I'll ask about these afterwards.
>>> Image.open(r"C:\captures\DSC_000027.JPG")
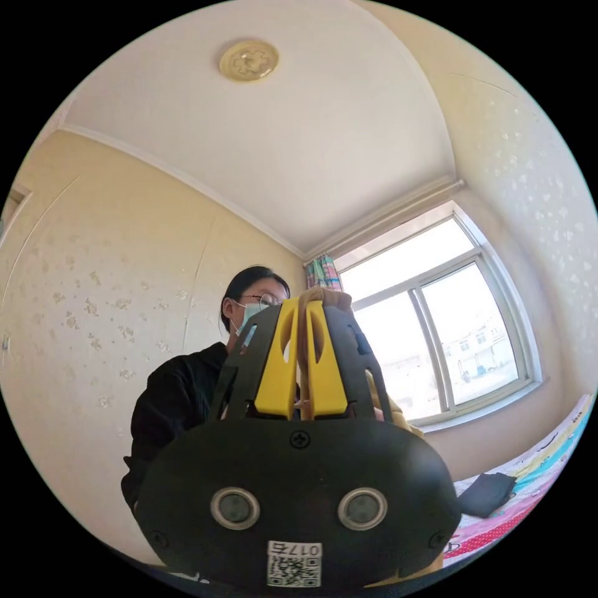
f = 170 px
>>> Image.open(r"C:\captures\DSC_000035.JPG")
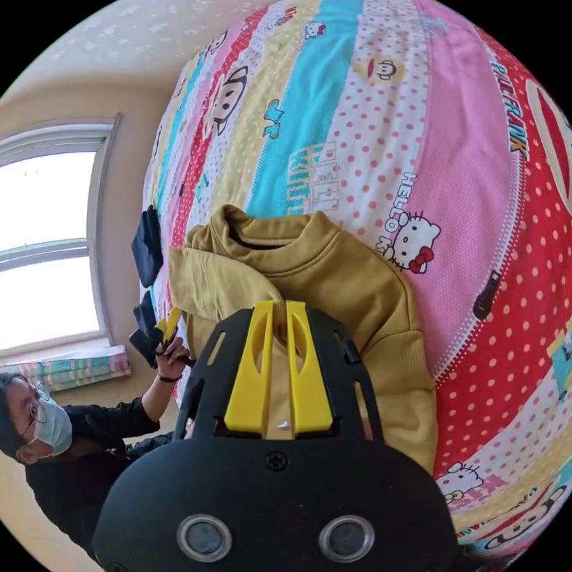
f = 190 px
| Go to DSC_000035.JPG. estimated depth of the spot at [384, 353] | 0.5 feet. |
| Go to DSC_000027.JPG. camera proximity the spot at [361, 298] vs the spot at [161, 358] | The spot at [161, 358]. |
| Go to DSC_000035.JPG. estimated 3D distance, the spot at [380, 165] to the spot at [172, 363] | 1.8 feet. |
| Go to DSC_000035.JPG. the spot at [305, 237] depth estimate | 0.6 feet. |
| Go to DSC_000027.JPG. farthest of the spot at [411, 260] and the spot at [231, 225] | The spot at [411, 260]. |
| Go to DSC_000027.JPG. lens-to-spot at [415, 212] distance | 4.8 feet. |
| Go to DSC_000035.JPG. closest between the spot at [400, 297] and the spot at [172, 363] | The spot at [400, 297]. |
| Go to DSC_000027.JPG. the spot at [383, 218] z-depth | 5.5 feet. |
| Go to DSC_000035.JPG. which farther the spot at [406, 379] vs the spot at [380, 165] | The spot at [380, 165]. |
